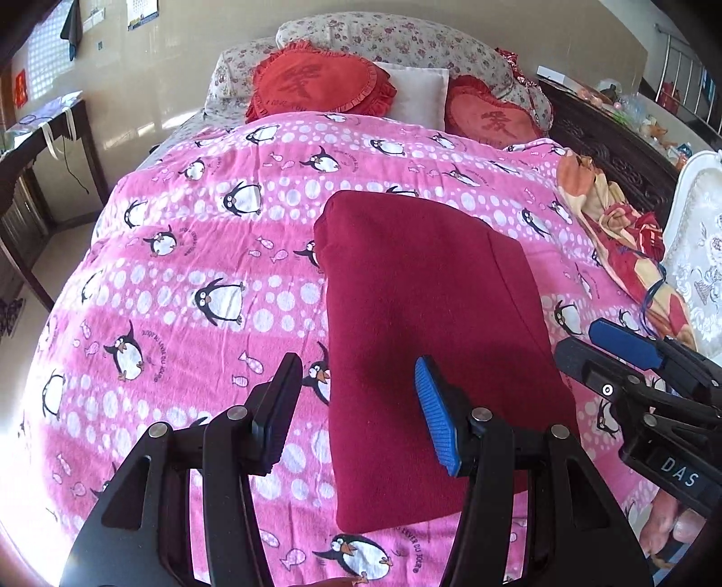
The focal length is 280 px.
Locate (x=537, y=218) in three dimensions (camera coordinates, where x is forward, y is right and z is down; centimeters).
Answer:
(31.8, 25.0, -10.6)

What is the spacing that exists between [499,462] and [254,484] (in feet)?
0.58

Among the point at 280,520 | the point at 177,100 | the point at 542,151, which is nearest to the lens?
the point at 280,520

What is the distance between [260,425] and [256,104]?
0.87m

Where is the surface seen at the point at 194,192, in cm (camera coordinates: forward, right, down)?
(30.5, -21.7, -13.7)

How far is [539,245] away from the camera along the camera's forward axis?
0.30 metres

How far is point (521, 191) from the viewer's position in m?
0.35

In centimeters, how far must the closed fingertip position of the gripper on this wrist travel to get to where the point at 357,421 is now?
3.8

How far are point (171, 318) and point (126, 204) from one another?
0.26 meters

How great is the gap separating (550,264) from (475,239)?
17.2cm

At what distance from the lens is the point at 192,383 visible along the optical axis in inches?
7.62

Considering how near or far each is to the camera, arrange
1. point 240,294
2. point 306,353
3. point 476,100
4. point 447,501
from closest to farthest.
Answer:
point 447,501, point 306,353, point 240,294, point 476,100

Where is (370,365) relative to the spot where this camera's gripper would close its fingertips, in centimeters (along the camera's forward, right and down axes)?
(2.5, 0.8, 0.6)

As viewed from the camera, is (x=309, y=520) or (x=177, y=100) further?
(x=177, y=100)

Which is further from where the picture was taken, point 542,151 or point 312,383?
point 542,151

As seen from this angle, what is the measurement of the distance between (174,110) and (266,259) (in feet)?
4.39

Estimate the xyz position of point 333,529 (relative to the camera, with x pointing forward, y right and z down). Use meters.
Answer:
(0.144, -0.017, 0.166)

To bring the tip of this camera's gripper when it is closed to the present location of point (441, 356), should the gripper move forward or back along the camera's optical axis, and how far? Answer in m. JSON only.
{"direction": "forward", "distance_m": 0.029}

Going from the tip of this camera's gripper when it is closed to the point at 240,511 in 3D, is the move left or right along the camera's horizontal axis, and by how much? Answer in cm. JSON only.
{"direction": "left", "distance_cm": 2.4}

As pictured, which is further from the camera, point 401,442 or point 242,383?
point 242,383

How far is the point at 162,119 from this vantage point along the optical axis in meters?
0.93

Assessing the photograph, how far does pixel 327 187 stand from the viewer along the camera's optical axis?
0.31 metres

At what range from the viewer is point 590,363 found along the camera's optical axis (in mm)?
96

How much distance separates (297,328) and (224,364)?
0.07 meters

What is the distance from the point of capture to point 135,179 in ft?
1.03

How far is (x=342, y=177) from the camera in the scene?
0.32m

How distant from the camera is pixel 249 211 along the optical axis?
0.31 m
